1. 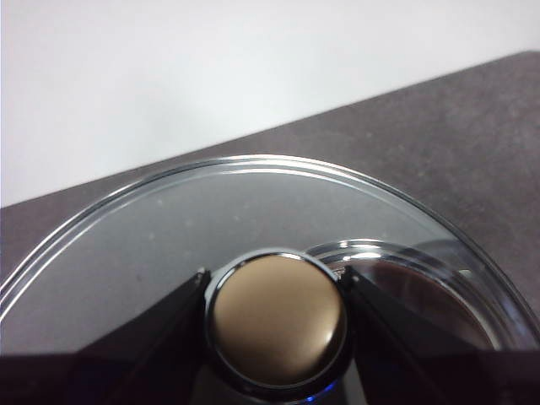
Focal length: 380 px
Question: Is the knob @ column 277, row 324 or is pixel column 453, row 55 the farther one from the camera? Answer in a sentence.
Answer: Comparing how far the knob @ column 277, row 324 and pixel column 453, row 55 are from the camera, the farther is pixel column 453, row 55.

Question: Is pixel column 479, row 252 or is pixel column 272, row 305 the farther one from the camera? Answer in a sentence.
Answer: Of pixel column 479, row 252 and pixel column 272, row 305, the one farther from the camera is pixel column 479, row 252.

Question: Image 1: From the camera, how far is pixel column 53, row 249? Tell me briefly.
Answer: Pixel column 53, row 249 sits 178 mm from the camera.

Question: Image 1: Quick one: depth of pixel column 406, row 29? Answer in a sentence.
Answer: The range from the camera to pixel column 406, row 29 is 827 mm.

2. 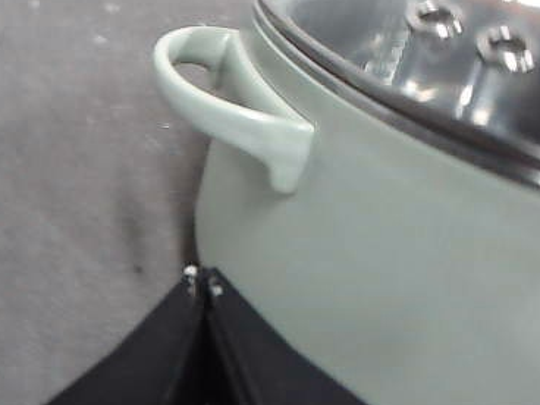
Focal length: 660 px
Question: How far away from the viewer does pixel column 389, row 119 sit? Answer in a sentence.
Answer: From the viewpoint of this photo, pixel column 389, row 119 is 180 mm away.

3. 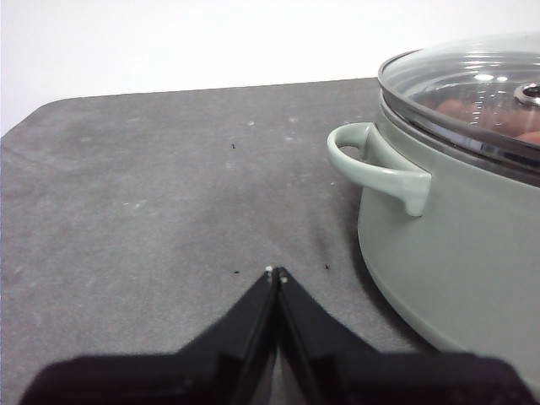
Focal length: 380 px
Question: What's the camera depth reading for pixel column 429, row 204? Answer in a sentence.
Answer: The camera is separated from pixel column 429, row 204 by 192 mm.

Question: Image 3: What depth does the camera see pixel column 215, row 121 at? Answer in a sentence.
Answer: Relative to the camera, pixel column 215, row 121 sits at a depth of 591 mm.

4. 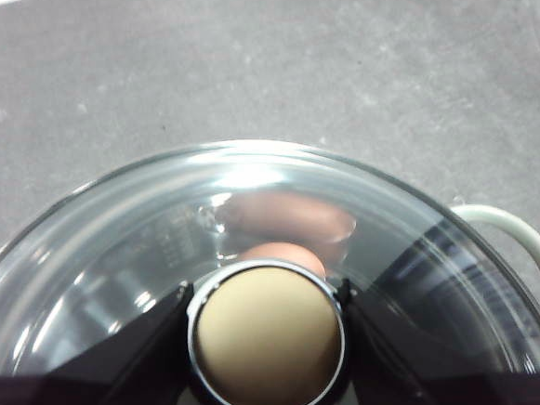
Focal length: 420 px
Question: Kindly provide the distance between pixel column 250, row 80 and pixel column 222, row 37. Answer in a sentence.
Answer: The direct distance between pixel column 250, row 80 and pixel column 222, row 37 works out to 82 mm.

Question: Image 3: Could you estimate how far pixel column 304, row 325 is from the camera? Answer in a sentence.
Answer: From the lens, pixel column 304, row 325 is about 89 mm away.

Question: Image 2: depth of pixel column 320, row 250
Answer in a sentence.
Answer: The camera is separated from pixel column 320, row 250 by 210 mm.

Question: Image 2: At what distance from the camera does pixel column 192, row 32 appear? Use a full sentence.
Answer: The distance from the camera to pixel column 192, row 32 comes out to 235 mm.

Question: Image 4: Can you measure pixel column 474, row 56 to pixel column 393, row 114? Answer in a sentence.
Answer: Pixel column 474, row 56 and pixel column 393, row 114 sit about 139 mm from each other.

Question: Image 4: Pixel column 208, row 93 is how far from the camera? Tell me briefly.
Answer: Pixel column 208, row 93 sits 447 mm from the camera.

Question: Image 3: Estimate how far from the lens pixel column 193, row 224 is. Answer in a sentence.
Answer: The estimated depth of pixel column 193, row 224 from the camera is 367 mm.

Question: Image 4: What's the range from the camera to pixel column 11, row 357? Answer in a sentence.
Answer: The distance between the lens and pixel column 11, row 357 is 160 mm.

